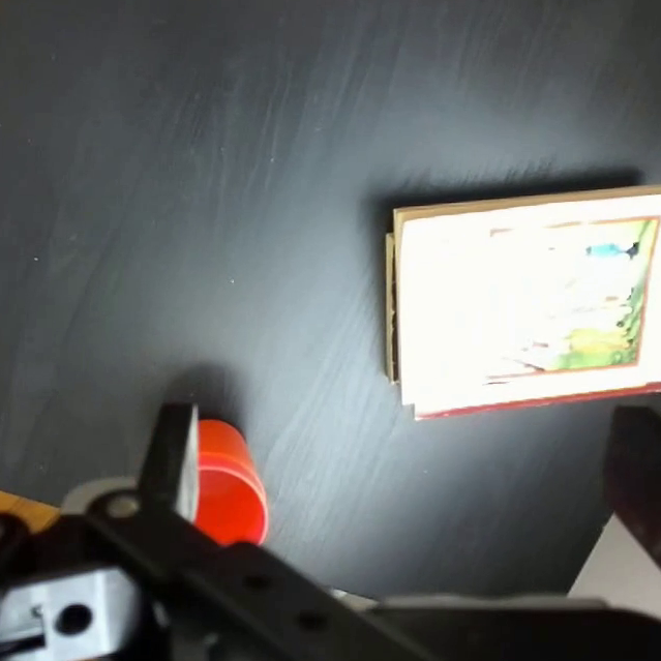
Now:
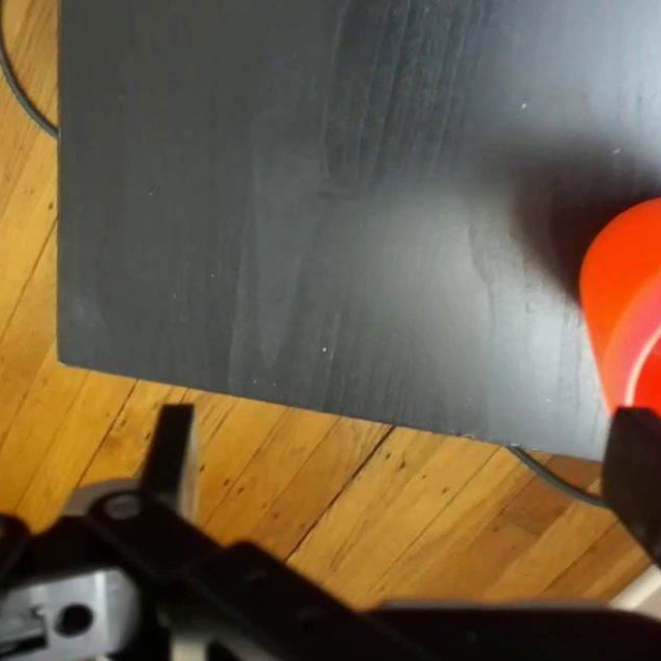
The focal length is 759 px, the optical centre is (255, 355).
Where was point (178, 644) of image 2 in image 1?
on the gripper
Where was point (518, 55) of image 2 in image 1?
[151, 345]
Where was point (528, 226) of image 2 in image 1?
[151, 421]
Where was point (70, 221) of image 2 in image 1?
out of view
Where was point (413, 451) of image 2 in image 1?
hidden
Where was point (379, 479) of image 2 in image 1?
hidden
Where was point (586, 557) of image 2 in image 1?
hidden
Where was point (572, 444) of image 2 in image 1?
hidden
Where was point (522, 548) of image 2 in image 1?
hidden
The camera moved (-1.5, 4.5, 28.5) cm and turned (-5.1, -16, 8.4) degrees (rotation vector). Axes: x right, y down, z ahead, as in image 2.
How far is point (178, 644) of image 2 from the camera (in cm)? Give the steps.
Match in image 1: it moves with the camera, so can't triangulate
Depth ≈ 9.5 cm
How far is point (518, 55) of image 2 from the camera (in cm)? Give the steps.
Match in image 1: (151, 345)
Lens distortion: small
With the camera's turn undone = (151, 345) rotated by (5.1, 16, -8.4) degrees = (358, 277)
Disparity in y = 277 - 55 = 222 px
Pixels from centre = 277 - 355 = -78 px
Depth = (focal length × move down - pixels from centre × move ahead) / disparity = (759 × 4.5 - (-78) × 28.5) / 222 = (3415.5 - (-2223)) / 222 = 5638.5 / 222 = 25.4 cm
